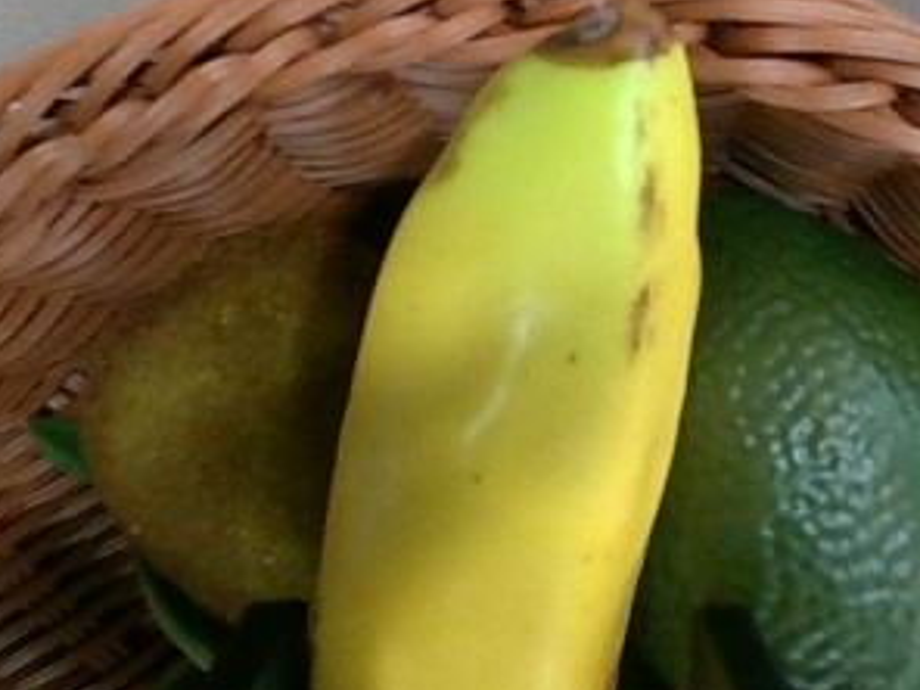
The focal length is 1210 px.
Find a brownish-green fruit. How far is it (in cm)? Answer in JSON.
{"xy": [219, 430], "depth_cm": 16.5}
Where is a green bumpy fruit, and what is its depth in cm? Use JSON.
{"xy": [874, 461], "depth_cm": 15.2}
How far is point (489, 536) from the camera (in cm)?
13.4
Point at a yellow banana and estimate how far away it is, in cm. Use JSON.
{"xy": [511, 368], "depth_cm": 13.2}
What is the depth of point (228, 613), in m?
0.171
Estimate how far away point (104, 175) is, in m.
0.150
